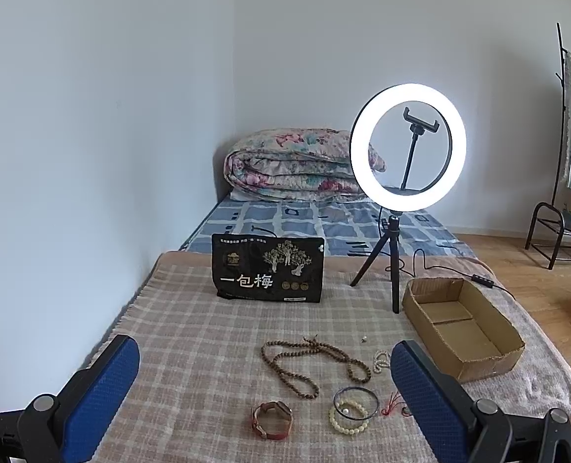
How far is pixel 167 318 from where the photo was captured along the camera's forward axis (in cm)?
57.3

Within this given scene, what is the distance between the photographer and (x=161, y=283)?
694mm

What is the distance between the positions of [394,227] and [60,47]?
729mm

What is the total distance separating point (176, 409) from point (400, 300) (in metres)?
0.524

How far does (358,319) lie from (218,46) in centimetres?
138.0

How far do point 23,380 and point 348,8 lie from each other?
2140 mm

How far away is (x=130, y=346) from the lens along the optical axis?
3.70 inches

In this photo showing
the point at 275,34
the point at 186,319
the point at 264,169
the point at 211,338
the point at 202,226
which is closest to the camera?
the point at 211,338

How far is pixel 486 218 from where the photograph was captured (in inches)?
75.97

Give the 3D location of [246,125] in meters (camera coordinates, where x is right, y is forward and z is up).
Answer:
(-0.230, 1.782, 0.656)

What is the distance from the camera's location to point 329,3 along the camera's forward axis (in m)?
1.469

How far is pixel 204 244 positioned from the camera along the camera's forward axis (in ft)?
3.173

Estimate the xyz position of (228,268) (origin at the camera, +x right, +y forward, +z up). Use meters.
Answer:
(-0.122, 0.637, -0.078)

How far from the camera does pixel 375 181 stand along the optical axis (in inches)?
22.01

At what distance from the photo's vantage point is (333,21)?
1518mm

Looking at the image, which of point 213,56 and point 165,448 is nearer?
point 165,448

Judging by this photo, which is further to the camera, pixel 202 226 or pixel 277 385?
pixel 202 226

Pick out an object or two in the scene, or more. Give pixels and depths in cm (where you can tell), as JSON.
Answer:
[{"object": "small black tripod", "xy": [394, 233], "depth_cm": 62.7}, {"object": "pink-and-cream checked blanket", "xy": [186, 337], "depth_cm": 52.1}, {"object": "folded floral quilt", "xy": [290, 164], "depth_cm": 137.7}, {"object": "cream beaded bracelet", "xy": [351, 431]}]
